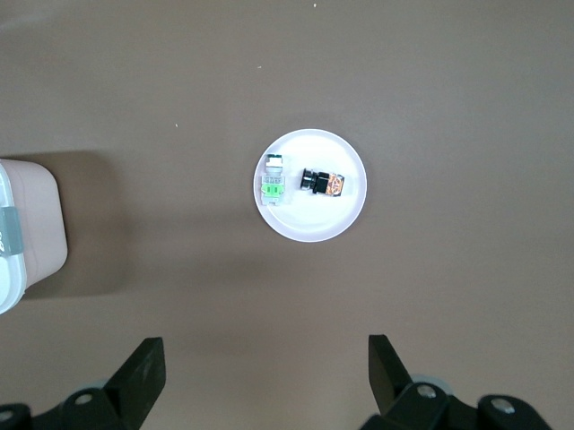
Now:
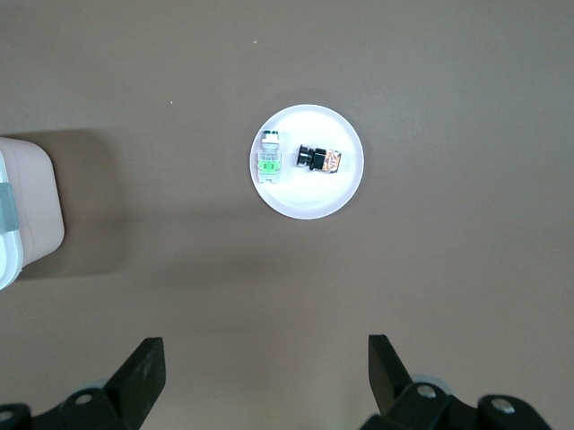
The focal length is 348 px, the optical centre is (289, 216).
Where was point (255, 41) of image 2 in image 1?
[260, 66]
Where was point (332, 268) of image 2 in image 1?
[334, 290]
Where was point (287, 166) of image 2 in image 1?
[290, 189]
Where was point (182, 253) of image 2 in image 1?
[185, 274]
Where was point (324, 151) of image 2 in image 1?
[327, 175]
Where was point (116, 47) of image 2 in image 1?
[123, 70]
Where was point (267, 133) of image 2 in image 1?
[271, 156]
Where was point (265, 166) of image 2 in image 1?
[269, 189]
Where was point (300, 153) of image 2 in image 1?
[304, 177]
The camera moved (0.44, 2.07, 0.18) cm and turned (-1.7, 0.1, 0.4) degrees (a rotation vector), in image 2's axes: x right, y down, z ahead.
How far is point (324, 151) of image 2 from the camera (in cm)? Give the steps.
Same point in image 1: (327, 175)
Lens distortion: small
Without the rotation = (327, 175) rotated by (1.7, -0.1, -0.4) degrees = (326, 164)
Shift in y = 164 - 151 = 13 px
Pixels from centre = 164 - 216 = -52 px
Depth = (focal length × move down - pixels from centre × move ahead) / shift = (348 × 2.07 - (-52) × 0.18) / 13 = (720.36 - (-9.36)) / 13 = 729.72 / 13 = 56.1 cm
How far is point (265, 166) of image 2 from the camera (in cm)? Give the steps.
Same point in image 1: (269, 189)
Lens distortion: small
Without the rotation = (269, 189) rotated by (1.7, -0.1, -0.4) degrees = (268, 179)
Shift in y = 179 - 166 = 13 px
Pixels from centre = 179 - 216 = -37 px
Depth = (focal length × move down - pixels from centre × move ahead) / shift = (348 × 2.07 - (-37) × 0.18) / 13 = (720.36 - (-6.66)) / 13 = 727.02 / 13 = 55.9 cm
